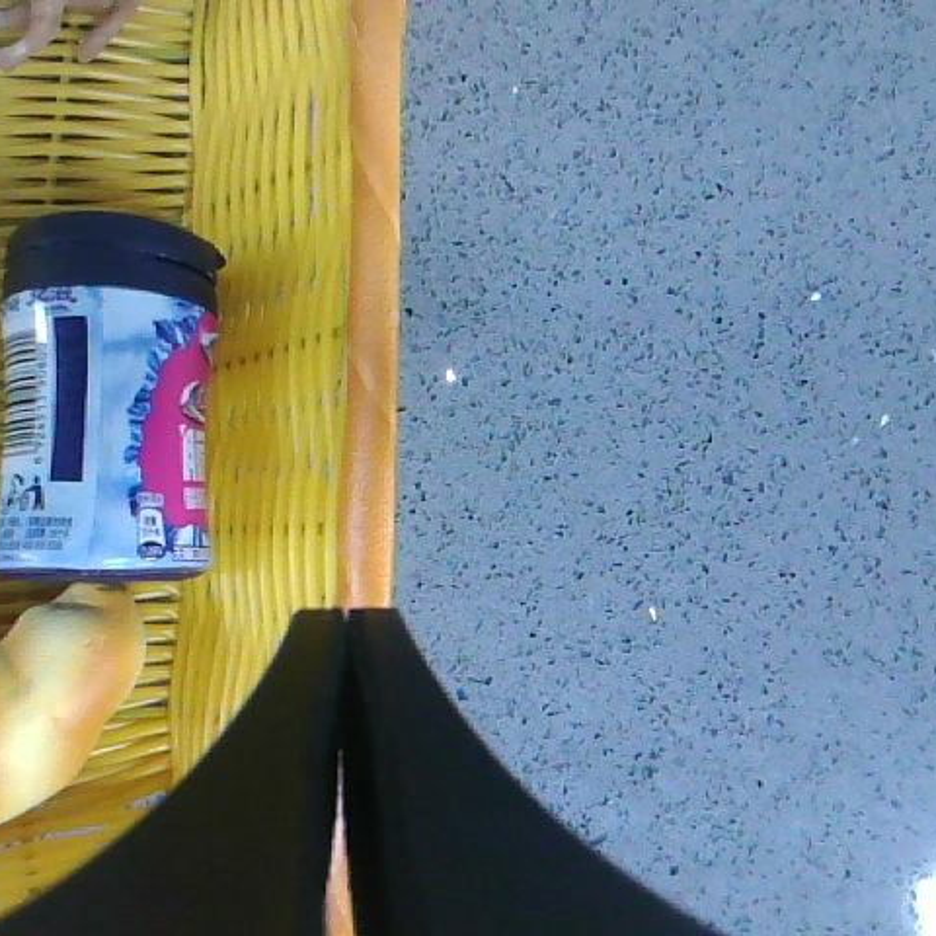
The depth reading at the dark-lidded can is 0.206 m.
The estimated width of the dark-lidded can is 0.043 m.
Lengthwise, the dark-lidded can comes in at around 0.079 m.
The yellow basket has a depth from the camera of 0.248 m.
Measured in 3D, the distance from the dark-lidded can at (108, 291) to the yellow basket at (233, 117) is 0.070 m.
